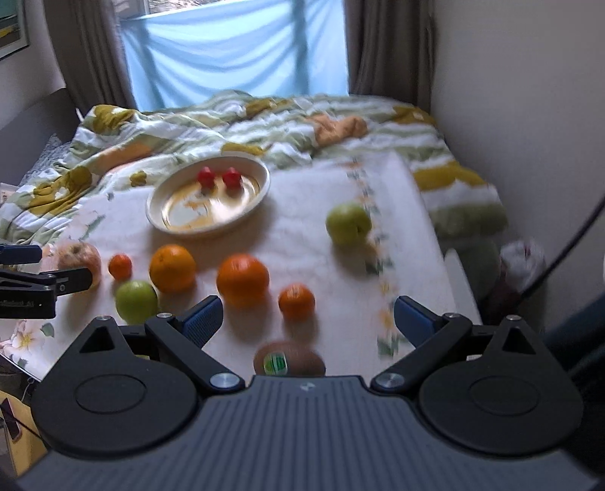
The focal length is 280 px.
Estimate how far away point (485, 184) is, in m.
0.554
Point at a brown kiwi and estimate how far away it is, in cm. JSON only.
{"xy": [288, 358], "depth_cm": 20.8}
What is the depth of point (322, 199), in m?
0.413
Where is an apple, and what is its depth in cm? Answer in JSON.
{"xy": [347, 222], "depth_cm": 31.8}
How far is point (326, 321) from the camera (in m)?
0.275
